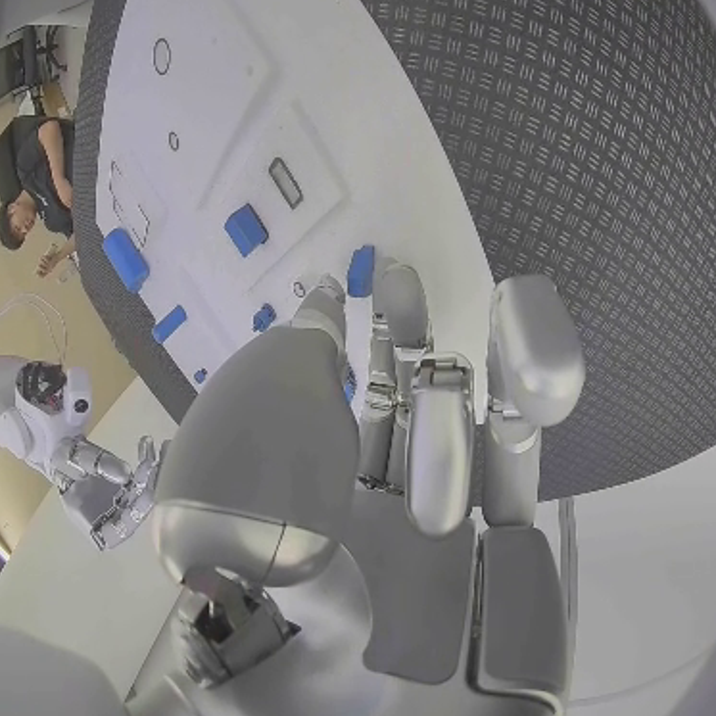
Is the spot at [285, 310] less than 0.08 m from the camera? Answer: No.
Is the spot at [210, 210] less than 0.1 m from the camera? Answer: No.
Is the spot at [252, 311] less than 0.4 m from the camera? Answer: Yes.
